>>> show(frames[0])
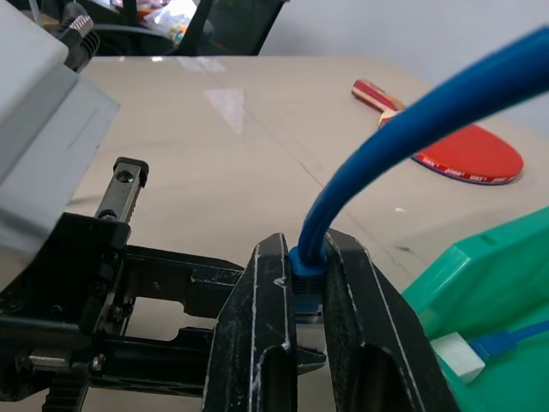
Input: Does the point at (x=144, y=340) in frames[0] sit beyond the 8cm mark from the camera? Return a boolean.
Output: True
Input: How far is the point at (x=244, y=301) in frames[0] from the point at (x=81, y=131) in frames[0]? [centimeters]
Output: 5.6
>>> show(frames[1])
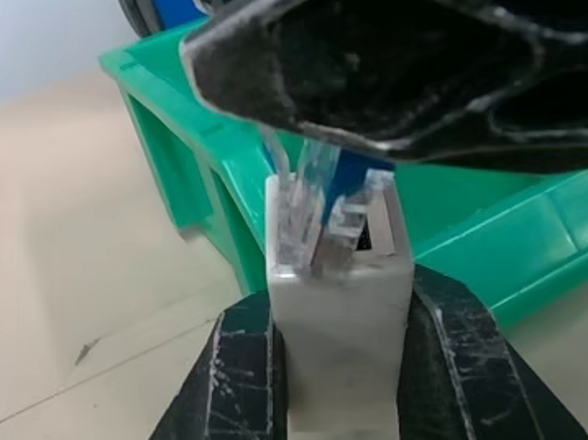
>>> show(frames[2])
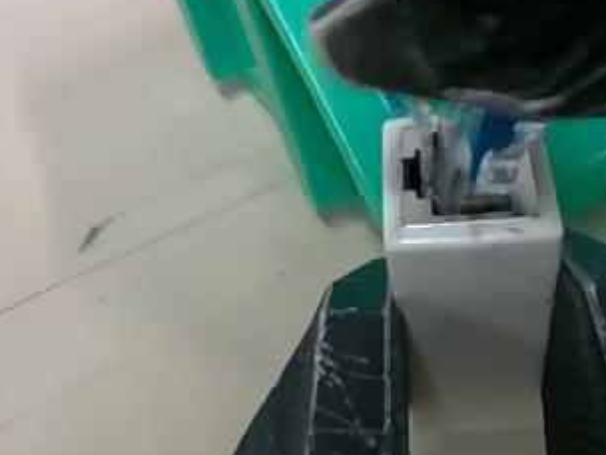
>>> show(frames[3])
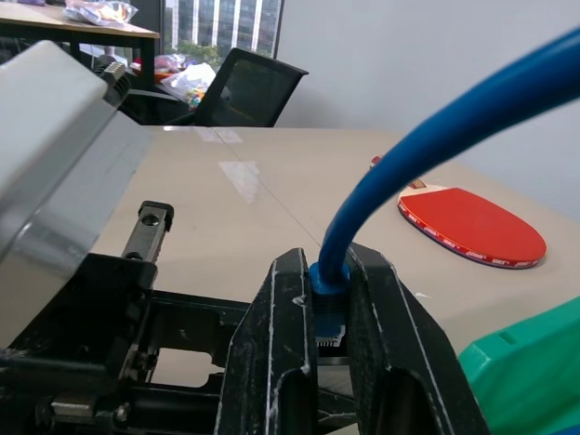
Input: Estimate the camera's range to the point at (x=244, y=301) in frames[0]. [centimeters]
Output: 6.6
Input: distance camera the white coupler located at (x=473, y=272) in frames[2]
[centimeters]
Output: 7.9
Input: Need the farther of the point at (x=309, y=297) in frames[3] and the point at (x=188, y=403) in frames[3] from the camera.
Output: point at (x=188, y=403) in frames[3]
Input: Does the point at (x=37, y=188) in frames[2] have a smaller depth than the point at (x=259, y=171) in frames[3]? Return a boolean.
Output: True
